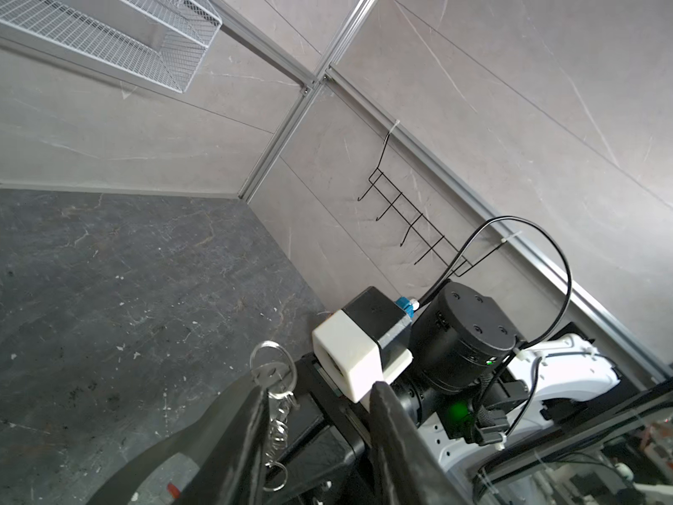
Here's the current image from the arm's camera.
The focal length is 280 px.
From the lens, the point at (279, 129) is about 35 inches away.
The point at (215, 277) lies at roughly 25 inches from the camera.
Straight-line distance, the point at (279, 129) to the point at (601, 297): 36 inches.
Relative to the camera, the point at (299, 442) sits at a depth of 7 inches.
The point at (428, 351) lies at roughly 9 inches from the camera.
